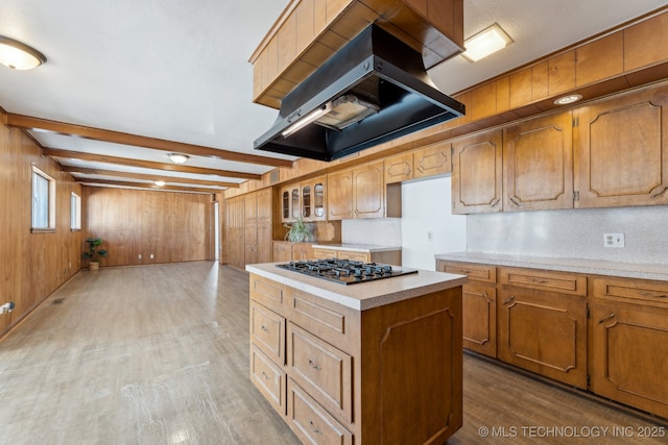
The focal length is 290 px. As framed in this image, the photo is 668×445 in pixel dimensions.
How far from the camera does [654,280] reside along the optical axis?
1.72m

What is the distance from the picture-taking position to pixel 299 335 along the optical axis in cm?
158

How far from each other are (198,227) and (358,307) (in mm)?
9914

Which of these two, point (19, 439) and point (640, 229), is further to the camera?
point (640, 229)

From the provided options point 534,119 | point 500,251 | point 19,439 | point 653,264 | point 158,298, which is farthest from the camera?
point 158,298

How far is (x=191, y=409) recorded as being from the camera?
1924mm

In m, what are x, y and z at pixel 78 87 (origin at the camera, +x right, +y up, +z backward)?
(-2.26, 1.20, -2.57)

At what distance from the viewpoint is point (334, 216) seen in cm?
476

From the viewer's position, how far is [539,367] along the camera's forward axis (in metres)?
2.22

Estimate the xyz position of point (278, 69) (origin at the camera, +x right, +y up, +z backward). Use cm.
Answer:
(-35, 96, -182)

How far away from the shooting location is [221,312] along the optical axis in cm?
401

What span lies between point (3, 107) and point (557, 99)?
5203mm

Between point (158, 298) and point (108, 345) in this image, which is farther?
point (158, 298)

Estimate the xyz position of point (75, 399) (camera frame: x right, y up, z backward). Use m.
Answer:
(-1.80, -1.24, -2.02)

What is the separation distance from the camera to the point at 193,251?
977 centimetres

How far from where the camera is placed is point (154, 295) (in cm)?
500

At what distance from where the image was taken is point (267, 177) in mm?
6488

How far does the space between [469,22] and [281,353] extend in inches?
91.3

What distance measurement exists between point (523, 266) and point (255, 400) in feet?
7.33

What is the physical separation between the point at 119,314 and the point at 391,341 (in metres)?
4.23

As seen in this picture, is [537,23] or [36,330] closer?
[537,23]

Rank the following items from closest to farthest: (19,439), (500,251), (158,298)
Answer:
(19,439) < (500,251) < (158,298)

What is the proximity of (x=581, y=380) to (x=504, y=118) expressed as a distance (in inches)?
81.8
